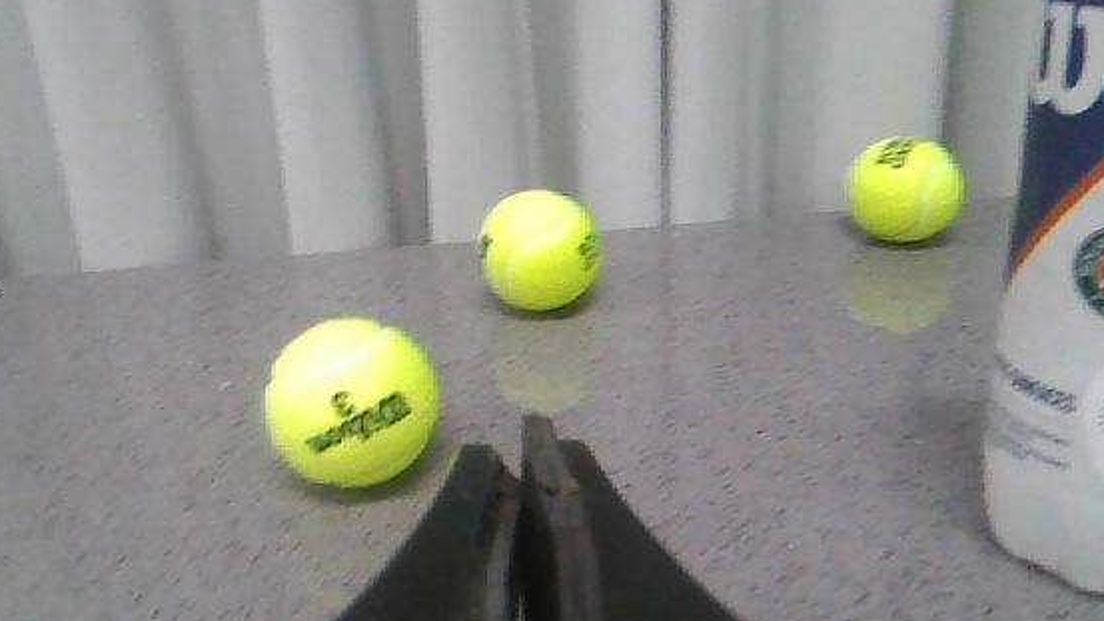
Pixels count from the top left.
**Grasp planning: width of the tennis ball at (352, 394)?**
7 cm

**So how far away from us is the tennis ball at (352, 394) in this picture?**
38 cm

**How far away does the can sit from the point where this was shot?**
30 cm

